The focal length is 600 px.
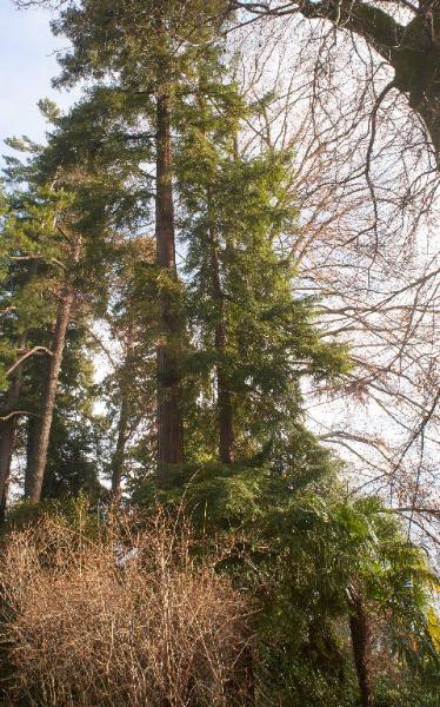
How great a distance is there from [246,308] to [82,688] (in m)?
5.82

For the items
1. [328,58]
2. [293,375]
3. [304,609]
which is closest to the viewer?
[328,58]

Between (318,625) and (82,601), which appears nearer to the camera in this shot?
(82,601)

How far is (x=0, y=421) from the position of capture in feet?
63.2

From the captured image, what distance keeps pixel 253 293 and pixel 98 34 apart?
452 cm

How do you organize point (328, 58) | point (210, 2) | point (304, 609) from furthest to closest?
point (304, 609) > point (210, 2) > point (328, 58)

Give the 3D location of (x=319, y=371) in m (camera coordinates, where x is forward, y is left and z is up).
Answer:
(9.39, -1.57, -0.29)

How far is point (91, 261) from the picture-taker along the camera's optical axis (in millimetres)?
11023

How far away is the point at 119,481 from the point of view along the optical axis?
1762cm

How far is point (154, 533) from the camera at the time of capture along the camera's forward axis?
7285 millimetres

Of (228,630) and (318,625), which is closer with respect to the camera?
(228,630)

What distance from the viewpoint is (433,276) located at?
3.97 meters

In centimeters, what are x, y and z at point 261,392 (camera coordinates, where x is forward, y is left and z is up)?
(948, -66, -63)

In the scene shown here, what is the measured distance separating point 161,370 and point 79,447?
10.7 m

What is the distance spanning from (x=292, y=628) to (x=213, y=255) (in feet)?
20.5

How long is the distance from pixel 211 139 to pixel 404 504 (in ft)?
25.6

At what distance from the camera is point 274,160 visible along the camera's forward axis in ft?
34.8

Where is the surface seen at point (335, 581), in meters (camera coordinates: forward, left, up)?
(6.75, -1.31, -2.58)

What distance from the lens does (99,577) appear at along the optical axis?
6203 millimetres

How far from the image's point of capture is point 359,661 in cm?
713

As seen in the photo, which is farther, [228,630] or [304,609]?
[304,609]

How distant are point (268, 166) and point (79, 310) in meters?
9.28

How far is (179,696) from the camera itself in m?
5.25
